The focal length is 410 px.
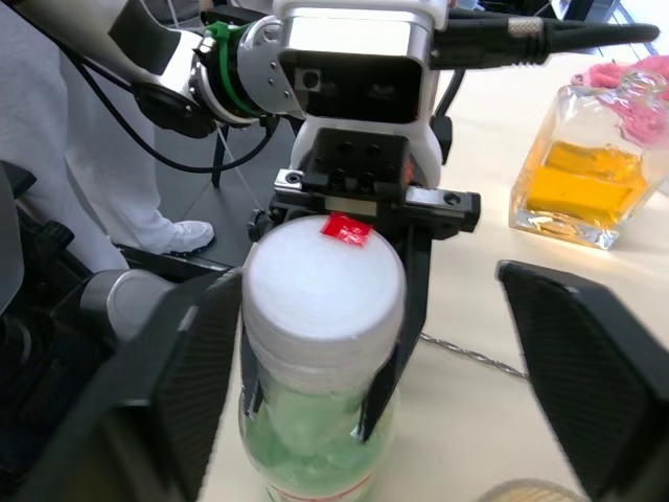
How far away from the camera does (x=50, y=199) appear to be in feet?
2.421

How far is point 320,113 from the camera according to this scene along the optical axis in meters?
0.144

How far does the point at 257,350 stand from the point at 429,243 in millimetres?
78

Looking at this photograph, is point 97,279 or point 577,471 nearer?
point 577,471

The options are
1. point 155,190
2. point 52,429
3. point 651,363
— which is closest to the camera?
point 651,363

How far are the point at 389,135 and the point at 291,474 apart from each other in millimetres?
127

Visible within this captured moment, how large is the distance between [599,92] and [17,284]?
511 mm

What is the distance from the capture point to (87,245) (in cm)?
83.5

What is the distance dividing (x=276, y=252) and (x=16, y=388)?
0.427m

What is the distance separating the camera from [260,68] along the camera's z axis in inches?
9.45

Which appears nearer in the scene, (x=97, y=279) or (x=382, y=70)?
(x=382, y=70)

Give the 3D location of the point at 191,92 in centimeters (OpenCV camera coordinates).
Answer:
(-9.9, -10.9, 28.5)

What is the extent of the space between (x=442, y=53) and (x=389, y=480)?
22.6 centimetres

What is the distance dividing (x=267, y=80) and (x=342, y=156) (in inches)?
4.79

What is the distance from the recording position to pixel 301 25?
0.113 metres

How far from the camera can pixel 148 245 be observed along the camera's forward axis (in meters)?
1.083

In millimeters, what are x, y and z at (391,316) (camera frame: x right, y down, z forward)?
(14, 17, 101)

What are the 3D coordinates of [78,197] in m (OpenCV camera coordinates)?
(-0.589, -0.118, 0.942)

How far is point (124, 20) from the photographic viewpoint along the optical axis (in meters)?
0.268

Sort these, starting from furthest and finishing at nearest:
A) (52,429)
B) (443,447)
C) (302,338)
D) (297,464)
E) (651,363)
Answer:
(52,429), (443,447), (297,464), (302,338), (651,363)

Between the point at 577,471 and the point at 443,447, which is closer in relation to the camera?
the point at 577,471

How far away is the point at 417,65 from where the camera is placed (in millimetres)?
106

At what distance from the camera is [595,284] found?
0.250 feet
